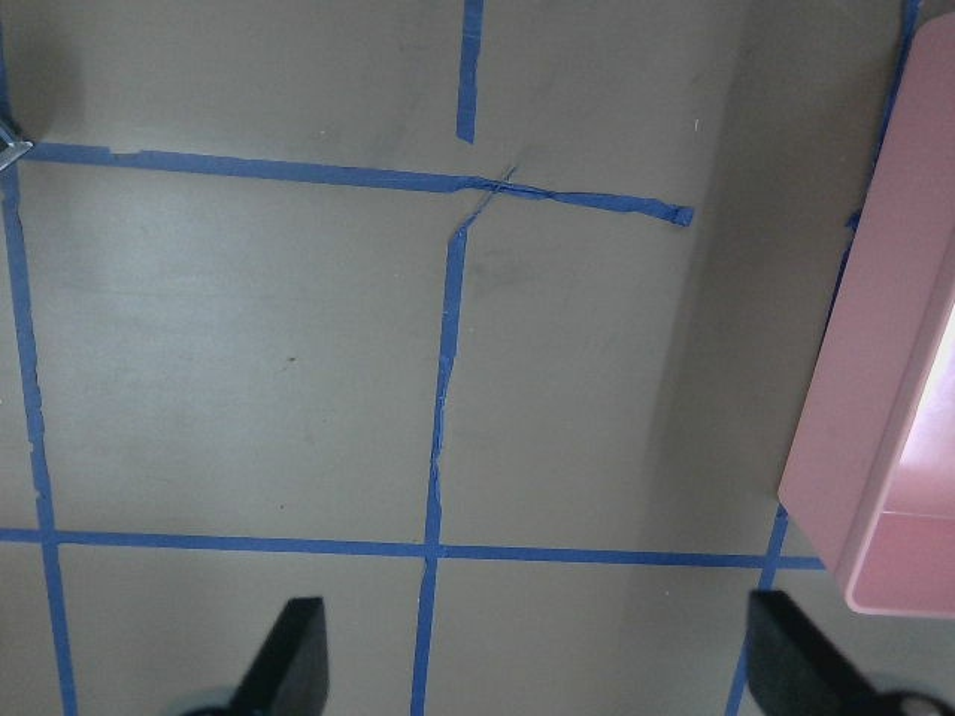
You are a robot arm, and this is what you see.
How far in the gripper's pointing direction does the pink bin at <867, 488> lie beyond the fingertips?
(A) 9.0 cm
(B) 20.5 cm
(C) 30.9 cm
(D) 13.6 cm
B
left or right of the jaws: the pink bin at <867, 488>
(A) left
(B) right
B
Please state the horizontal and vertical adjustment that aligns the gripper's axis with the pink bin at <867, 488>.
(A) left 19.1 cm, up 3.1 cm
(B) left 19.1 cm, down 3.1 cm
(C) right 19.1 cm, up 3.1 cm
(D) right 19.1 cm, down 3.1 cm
D
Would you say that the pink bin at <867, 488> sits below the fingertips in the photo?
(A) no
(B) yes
A
